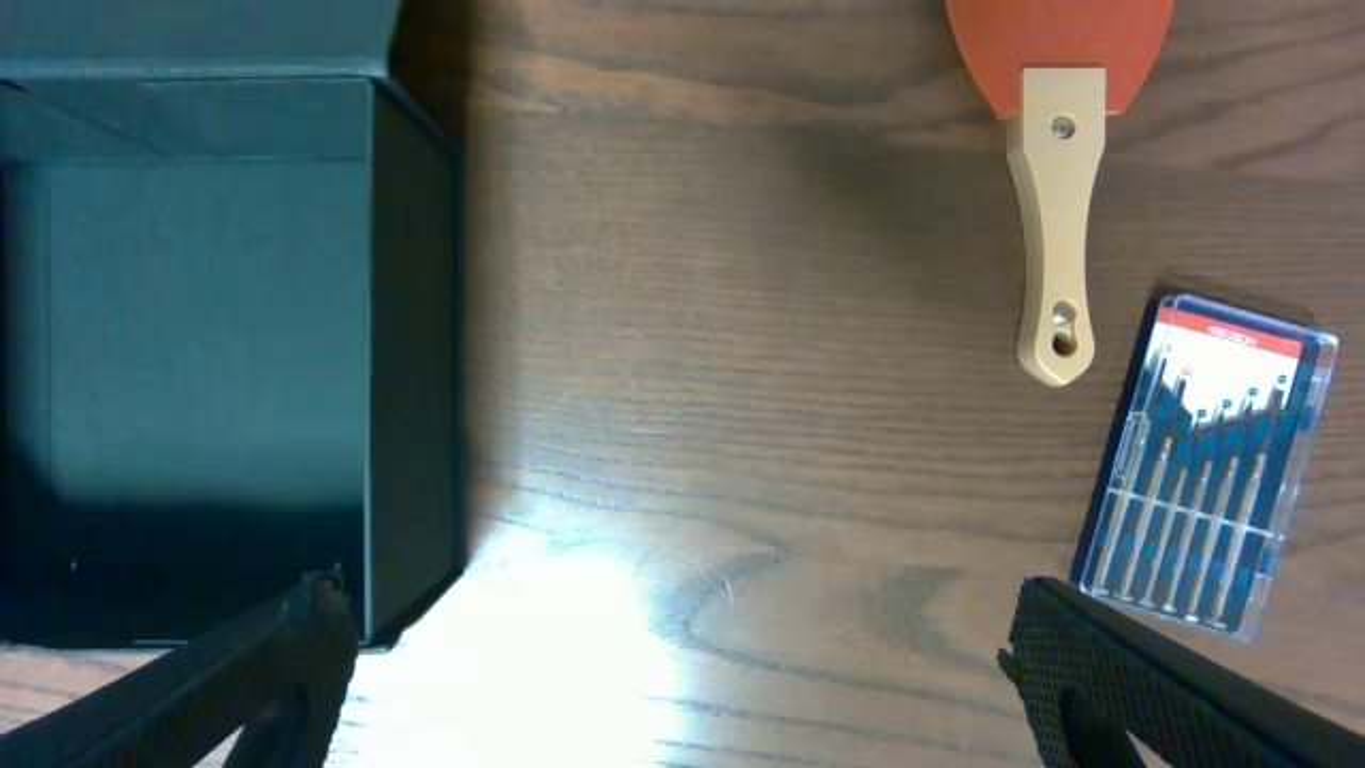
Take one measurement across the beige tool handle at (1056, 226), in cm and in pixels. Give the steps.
Actual span ≈ 12.7 cm
Edges: (1056, 69), (1056, 385)
Span in pixels = 385 - 69 = 316 px
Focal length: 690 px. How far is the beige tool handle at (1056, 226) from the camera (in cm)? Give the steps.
Depth = focal length × actual span / span in pixels = 690 × 12.7 / 316 = 27.7 cm
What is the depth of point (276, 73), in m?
0.214
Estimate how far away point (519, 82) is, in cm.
29.4
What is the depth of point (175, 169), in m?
0.291
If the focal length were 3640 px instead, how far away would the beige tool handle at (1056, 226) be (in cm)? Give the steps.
Depth = focal length × actual span / span in pixels = 3640 × 12.7 / 316 = 146.3 cm
